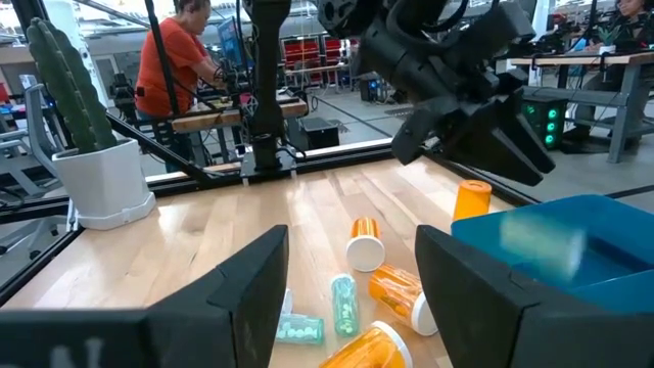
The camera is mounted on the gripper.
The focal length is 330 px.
the orange bottle near (393, 284) distance from lens: 32.1 cm.
the orange bottle near (393, 284) left-right offset relative to the gripper: Right: 5.5 cm.
the blue bin near (611, 282) offset from the jaw tips along pointing direction: 10.6 cm.
